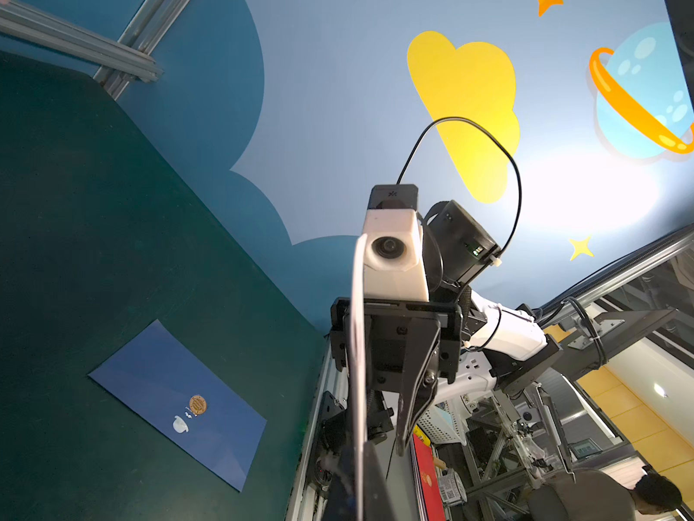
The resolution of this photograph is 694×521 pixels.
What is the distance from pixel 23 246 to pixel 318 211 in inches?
18.60

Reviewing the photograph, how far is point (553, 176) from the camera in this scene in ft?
2.102

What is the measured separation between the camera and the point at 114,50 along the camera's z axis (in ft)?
1.758

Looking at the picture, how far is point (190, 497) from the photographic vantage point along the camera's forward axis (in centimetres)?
31.3

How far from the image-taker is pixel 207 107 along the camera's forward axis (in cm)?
63.2

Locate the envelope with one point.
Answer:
(355, 361)

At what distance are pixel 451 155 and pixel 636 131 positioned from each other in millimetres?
373

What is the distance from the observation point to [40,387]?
273 mm

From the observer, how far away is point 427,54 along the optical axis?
58.7cm

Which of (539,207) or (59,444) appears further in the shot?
(539,207)

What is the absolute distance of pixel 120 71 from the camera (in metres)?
0.595

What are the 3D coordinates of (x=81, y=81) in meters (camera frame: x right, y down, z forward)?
(-0.470, -0.295, 0.564)

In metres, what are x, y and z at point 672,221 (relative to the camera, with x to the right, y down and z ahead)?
(0.753, -0.084, 0.652)

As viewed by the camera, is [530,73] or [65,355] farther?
[530,73]

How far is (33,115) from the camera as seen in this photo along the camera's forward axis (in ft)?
1.451

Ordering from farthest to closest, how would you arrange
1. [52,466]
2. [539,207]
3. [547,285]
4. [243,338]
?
1. [547,285]
2. [539,207]
3. [243,338]
4. [52,466]

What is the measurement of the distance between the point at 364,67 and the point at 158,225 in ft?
1.542

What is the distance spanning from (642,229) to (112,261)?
1042 mm
